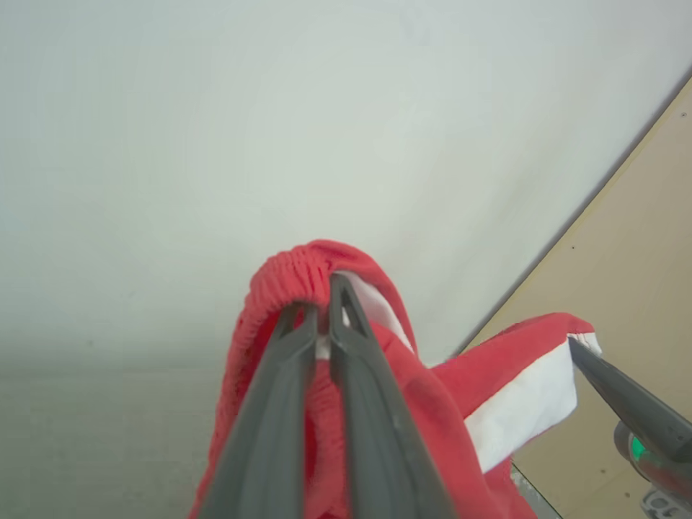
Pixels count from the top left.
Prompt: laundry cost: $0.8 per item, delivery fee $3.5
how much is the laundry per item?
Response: $0.8 per item

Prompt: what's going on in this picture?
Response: grey gripper fingers are pinching a red cloth with white stripes and a gathered edge, in front of a pale surface with a beige board off to the right.

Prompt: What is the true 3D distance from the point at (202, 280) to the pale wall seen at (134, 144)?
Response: Approximately 21.6 centimetres

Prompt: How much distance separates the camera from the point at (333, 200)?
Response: Approximately 55.6 centimetres

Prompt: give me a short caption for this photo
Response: a robot gripper holding up a piece of red and white fabric.

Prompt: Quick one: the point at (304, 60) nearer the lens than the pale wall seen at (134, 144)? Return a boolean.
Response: False

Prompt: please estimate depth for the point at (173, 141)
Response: Approximately 36.6 centimetres

